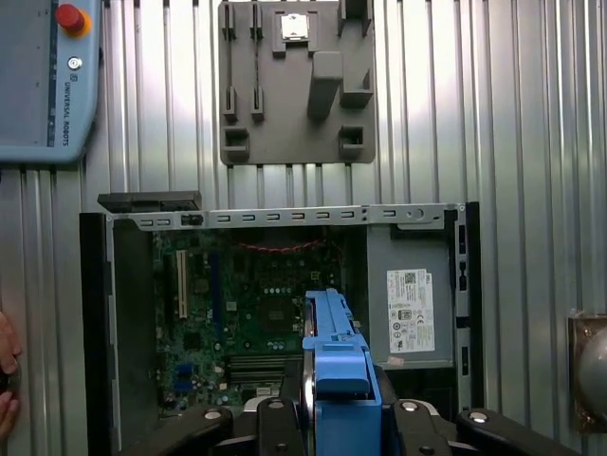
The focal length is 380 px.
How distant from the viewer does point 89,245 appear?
330 millimetres

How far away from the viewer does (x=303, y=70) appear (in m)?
0.50

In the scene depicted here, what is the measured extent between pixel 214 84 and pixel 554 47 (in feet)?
1.56

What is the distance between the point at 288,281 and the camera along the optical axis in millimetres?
490

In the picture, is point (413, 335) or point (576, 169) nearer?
point (413, 335)

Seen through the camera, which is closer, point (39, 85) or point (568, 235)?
point (39, 85)

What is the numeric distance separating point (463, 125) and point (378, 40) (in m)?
0.17

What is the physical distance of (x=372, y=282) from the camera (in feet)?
1.16

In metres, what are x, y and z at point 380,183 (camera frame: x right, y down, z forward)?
(0.105, -0.067, 0.513)

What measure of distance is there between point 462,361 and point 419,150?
0.945 feet

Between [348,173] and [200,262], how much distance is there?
0.753ft

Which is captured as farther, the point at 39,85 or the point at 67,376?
the point at 67,376

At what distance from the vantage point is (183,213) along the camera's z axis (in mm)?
333

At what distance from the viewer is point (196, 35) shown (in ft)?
1.66

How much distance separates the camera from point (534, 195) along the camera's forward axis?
519mm

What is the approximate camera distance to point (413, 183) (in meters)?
0.51

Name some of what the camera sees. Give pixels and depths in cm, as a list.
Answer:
- white sticker (411, 309): 35.2 cm
- green motherboard (247, 305): 49.0 cm
- red button (69, 17): 44.8 cm

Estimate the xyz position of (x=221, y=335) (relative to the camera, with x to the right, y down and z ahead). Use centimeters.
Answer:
(-10.7, 13.4, 48.8)
